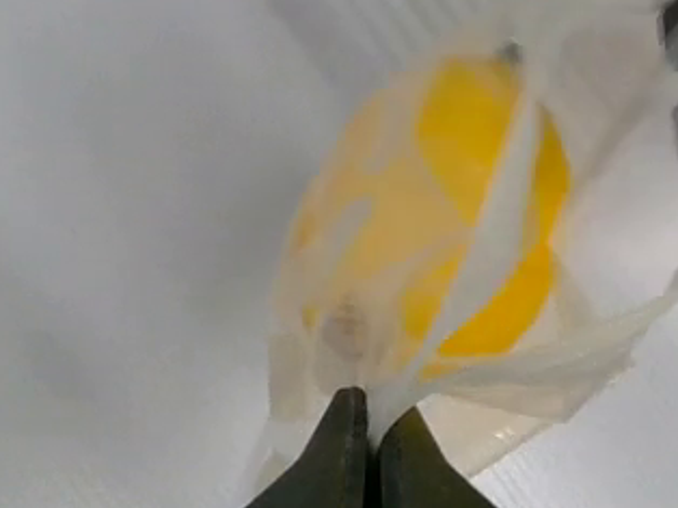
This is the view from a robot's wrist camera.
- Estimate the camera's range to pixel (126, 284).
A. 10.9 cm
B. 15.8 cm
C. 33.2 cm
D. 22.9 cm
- C. 33.2 cm
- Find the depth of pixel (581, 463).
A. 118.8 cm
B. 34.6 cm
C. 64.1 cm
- B. 34.6 cm
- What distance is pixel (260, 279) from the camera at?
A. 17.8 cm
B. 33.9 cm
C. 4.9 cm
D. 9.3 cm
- B. 33.9 cm
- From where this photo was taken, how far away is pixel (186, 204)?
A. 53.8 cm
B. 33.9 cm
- B. 33.9 cm
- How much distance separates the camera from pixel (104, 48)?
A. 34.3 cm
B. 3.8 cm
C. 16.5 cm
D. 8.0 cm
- A. 34.3 cm
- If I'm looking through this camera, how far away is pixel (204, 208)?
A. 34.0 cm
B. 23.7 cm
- A. 34.0 cm
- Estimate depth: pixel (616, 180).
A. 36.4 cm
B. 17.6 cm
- A. 36.4 cm
